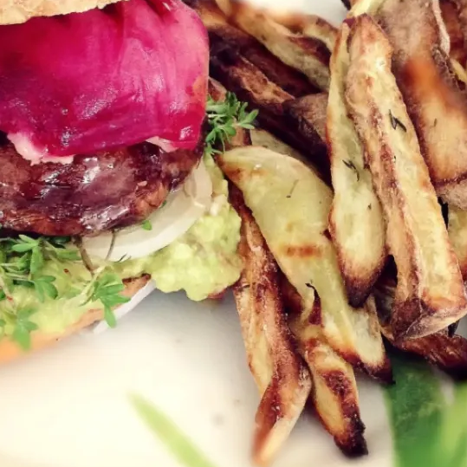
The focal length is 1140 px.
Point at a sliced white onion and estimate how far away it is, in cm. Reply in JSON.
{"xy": [158, 222], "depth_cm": 28.7}
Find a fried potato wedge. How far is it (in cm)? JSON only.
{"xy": [403, 191], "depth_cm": 24.8}
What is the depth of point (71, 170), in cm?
27.0
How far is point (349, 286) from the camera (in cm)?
25.2
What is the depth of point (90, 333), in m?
0.295
